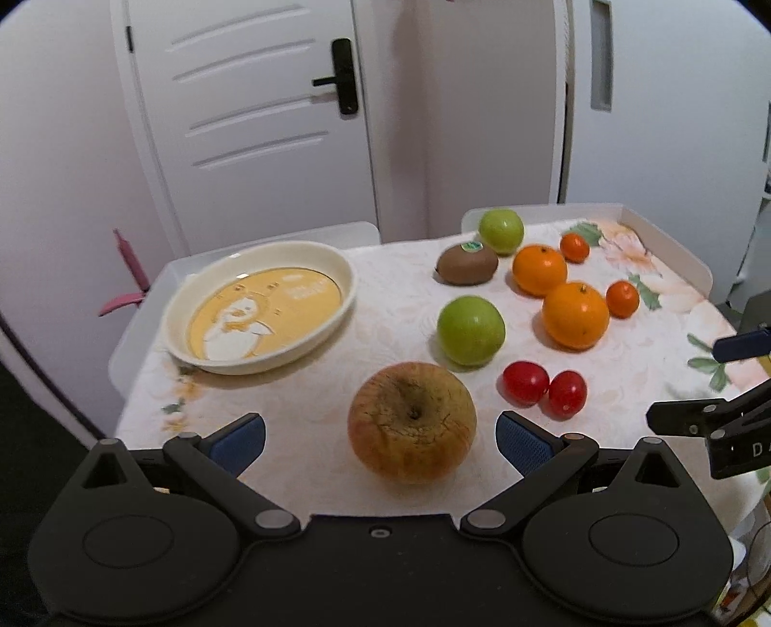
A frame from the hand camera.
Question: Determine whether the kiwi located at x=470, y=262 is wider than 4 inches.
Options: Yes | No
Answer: No

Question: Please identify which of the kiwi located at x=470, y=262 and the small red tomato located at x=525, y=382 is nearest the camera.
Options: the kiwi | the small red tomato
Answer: the small red tomato

